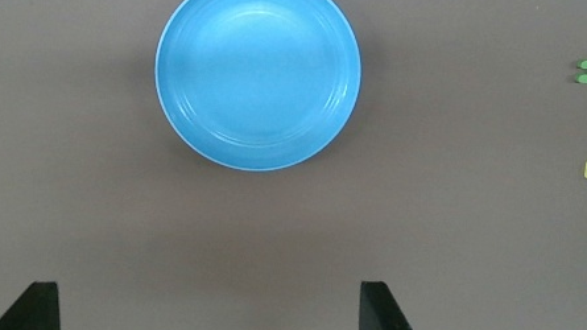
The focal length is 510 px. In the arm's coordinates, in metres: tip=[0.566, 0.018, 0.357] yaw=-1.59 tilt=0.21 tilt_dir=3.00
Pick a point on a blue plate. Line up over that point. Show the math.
Blue plate: pixel (259, 71)
Going straight down, the gripper lands at: (240, 57)
Offset right in the picture ≈ 0.018 m
Offset up in the picture ≈ -0.015 m
Picture right, in the arm's axes = (cos(yaw), sin(yaw)) = (cos(-1.59), sin(-1.59)) = (-0.019, -1.000)
Picture up, in the arm's axes = (-sin(yaw), cos(yaw)) = (1.000, -0.019)
Move = offset right × picture right + offset up × picture up = 0.018 × (-0.019, -1.000) + (-0.015) × (1.000, -0.019) = (-0.015, -0.018) m
New position = tip + move = (0.566, 0.018) + (-0.015, -0.018) = (0.551, 0.000) m
Length of the move = √((-0.015)² + (-0.018)²) = 0.023 m
Already lined up (within 0.02 m)? 0.023 ≥ 0.02, so no
